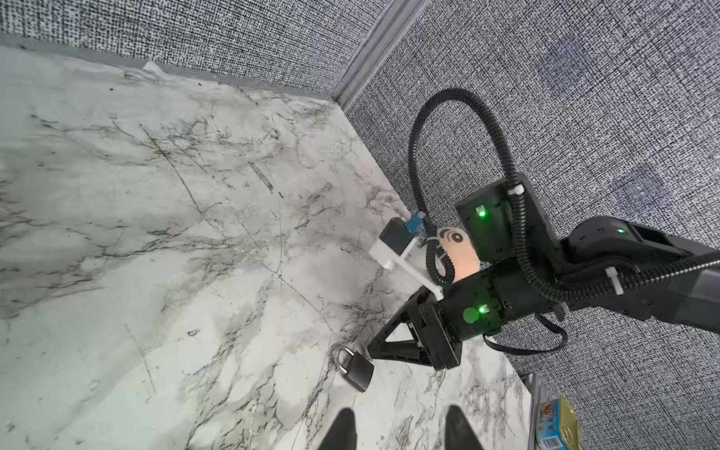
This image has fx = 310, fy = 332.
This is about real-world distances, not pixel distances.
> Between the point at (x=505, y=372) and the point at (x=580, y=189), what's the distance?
Around 347 millimeters
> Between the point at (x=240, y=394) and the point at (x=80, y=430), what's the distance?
Around 94 millimeters
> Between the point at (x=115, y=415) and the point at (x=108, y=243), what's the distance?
Around 123 millimeters
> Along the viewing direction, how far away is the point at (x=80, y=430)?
Around 204 millimeters
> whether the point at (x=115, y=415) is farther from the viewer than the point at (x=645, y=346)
No
